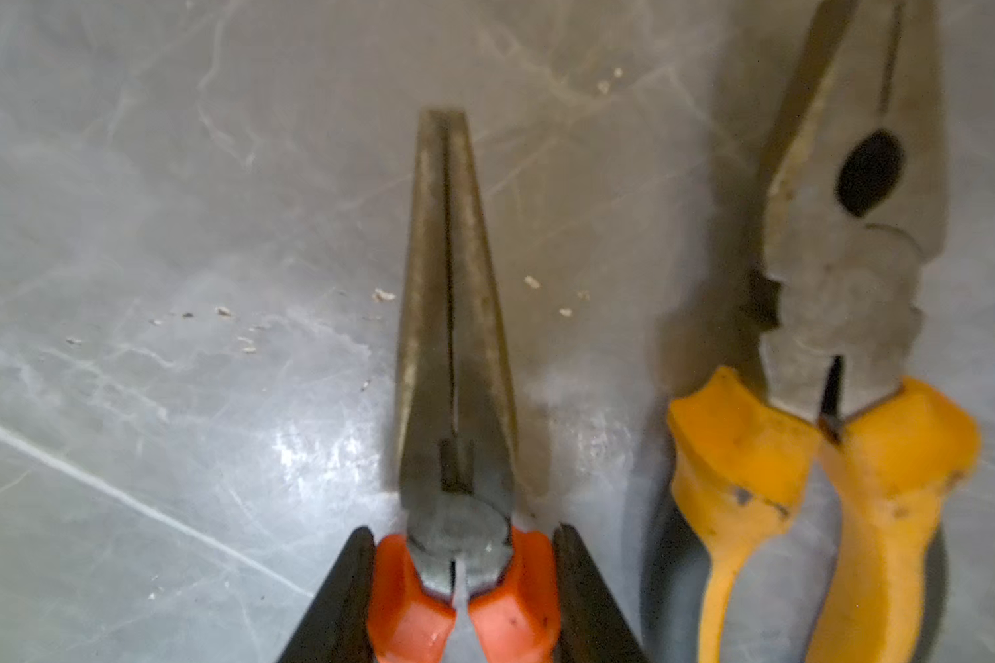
**How much left-right adjustment before the fingers are lined up with the yellow-handled pliers seen at (x=854, y=158)?
1) 0.058 meters right
2) 0.058 meters left**
1

**is the gripper right of the orange-handled pliers seen at (x=541, y=603)
1) Yes
2) No**
2

**How far should the end effector advance along its axis to be level with the yellow-handled pliers seen at (x=854, y=158)?**
0.006 meters

